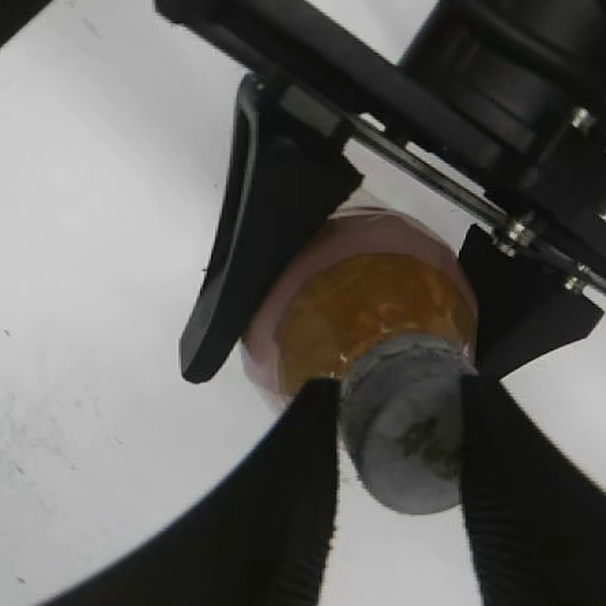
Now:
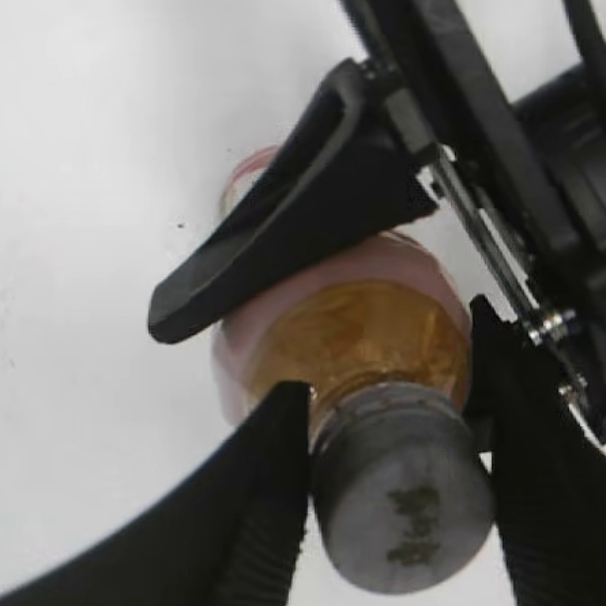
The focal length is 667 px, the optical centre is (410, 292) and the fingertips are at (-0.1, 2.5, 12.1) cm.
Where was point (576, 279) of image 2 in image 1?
[513, 186]
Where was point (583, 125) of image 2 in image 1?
[460, 47]
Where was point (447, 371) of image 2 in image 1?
[441, 310]
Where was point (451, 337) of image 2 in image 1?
[435, 279]
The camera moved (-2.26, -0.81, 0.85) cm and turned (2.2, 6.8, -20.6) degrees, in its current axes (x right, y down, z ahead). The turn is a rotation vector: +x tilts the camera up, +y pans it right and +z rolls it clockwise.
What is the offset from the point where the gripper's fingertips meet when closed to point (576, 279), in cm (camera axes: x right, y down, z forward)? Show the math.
Same point in image 1: (513, 186)
Lens distortion: small
With the camera's turn undone = (513, 186) rotated by (-2.2, -6.8, 20.6) degrees = (460, 241)
Disparity in x = 460 − 576 = -116 px
Pixels from centre = 460 − 410 = 50 px
Depth = (focal length × move right − pixels from centre × move ahead) ÷ disparity = (667 × (-2.26) − 50 × 0.85) ÷ (-116) = (-1507.42 − 42.5) ÷ (-116) = -1549.92 ÷ (-116) = 13.4 cm
Right of the camera = (x − centre x) × depth ÷ focal length = (576 − 410) × 13.4 ÷ 667 = 3.3 cm
Down from the camera = (y − centre y) × depth ÷ focal length = (279 − 292) × 13.4 ÷ 667 = -0.3 cm
Offset = (right, down, depth) − fingertips = (3.3, -0.3, 13.4) − (-0.1, 2.5, 12.1) = (3.4, -2.8, 1.3) cm
Between the fingers? no
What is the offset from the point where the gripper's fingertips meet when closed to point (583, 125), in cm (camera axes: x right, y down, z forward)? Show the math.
Same point in image 1: (460, 47)
Lens distortion: small
With the camera's turn undone = (460, 47) rotated by (-2.2, -6.8, 20.6) degrees = (459, 96)
Disparity in x = 459 − 583 = -124 px
Pixels from centre = 459 − 410 = 49 px
Depth = (focal length × move right − pixels from centre × move ahead) ÷ disparity = (667 × (-2.26) − 49 × 0.85) ÷ (-124) = (-1507.42 − 41.65) ÷ (-124) = -1549.07 ÷ (-124) = 12.5 cm
Right of the camera = (x − centre x) × depth ÷ focal length = (583 − 410) × 12.5 ÷ 667 = 3.2 cm
Down from the camera = (y − centre y) × depth ÷ focal length = (125 − 292) × 12.5 ÷ 667 = -3.1 cm
Offset = (right, down, depth) − fingertips = (3.2, -3.1, 12.5) − (-0.1, 2.5, 12.1) = (3.3, -5.6, 0.4) cm
Between the fingers? no
